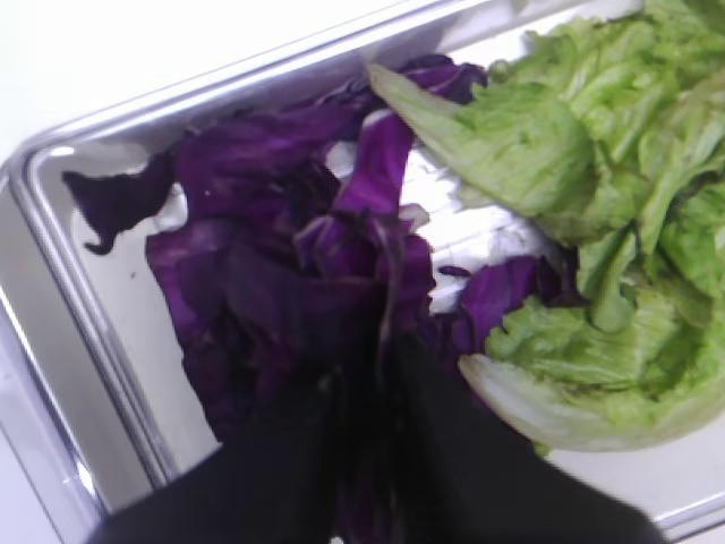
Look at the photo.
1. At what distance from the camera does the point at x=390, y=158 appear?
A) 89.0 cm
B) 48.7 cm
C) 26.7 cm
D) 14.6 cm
D
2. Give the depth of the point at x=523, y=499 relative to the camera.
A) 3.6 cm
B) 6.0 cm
B
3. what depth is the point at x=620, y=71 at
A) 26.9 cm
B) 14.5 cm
B
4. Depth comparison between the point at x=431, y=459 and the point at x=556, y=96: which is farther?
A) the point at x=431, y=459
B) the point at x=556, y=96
B
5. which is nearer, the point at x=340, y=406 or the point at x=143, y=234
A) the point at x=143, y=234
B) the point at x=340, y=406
B
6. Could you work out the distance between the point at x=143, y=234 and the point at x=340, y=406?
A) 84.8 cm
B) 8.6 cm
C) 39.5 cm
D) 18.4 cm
B
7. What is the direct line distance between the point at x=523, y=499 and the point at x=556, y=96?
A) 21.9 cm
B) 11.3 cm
B
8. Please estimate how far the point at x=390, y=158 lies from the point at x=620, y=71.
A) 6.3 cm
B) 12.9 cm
A
